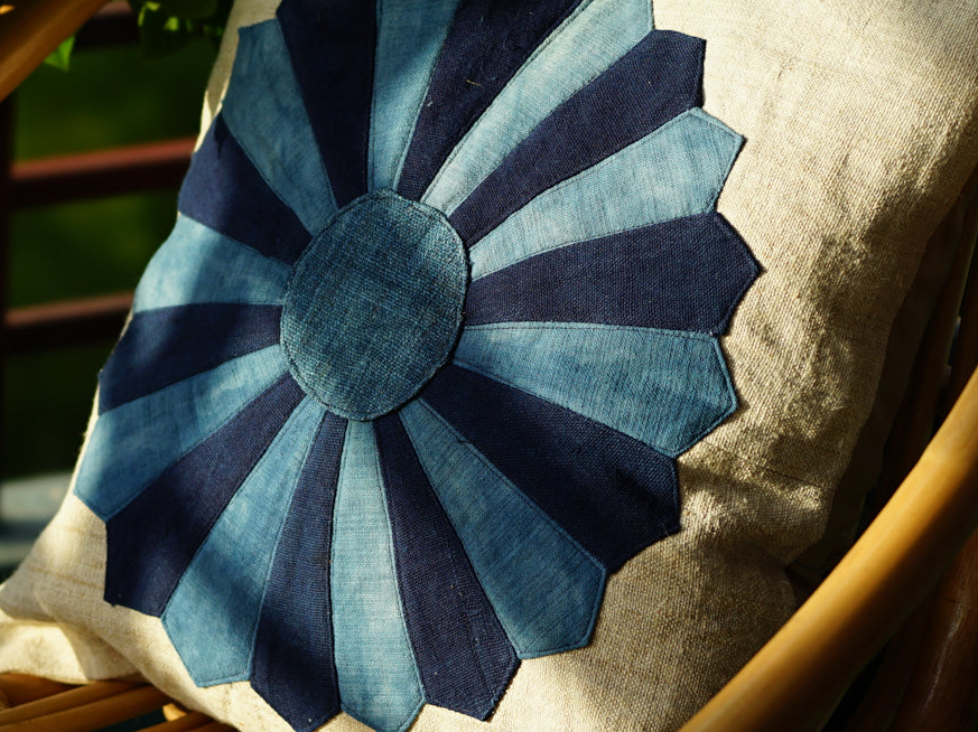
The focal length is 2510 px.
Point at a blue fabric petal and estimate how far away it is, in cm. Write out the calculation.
Position in the image: (301, 597)
Endpoints: (292, 726), (327, 413)
Apparent span = √((327 - 292)² + (726 - 413)²) = 315 px
Actual span ≈ 15.1 cm
Distance = focal length × actual span / apparent span = 2510 × 15.1 / 315 = 120.3 cm
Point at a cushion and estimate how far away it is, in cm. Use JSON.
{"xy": [514, 315], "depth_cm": 118.2}
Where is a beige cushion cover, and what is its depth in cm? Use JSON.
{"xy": [799, 339], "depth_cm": 112.3}
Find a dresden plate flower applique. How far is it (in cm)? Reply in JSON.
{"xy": [417, 339], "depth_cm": 119.9}
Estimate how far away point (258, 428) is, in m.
1.236
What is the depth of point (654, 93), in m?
1.183
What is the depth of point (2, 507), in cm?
200.2
